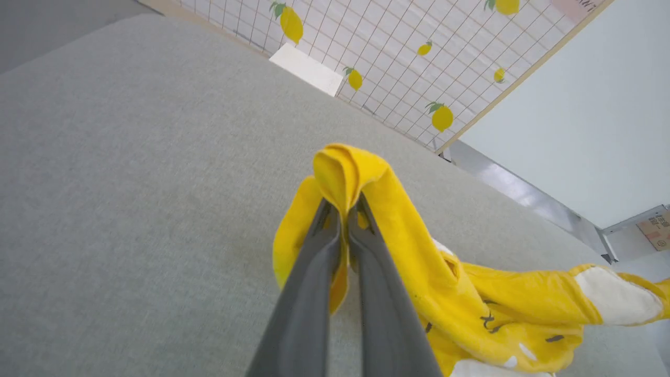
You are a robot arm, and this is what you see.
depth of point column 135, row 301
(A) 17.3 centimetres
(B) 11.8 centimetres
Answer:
(A) 17.3 centimetres
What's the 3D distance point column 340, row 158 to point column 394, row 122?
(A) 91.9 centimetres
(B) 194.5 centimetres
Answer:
(A) 91.9 centimetres
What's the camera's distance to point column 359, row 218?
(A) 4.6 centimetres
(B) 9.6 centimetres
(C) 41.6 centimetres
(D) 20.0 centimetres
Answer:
(B) 9.6 centimetres
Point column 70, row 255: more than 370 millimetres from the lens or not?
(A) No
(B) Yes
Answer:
(A) No
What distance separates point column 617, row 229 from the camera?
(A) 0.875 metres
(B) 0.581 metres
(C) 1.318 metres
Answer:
(C) 1.318 metres
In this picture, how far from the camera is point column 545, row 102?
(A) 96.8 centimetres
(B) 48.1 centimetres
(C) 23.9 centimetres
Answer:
(A) 96.8 centimetres
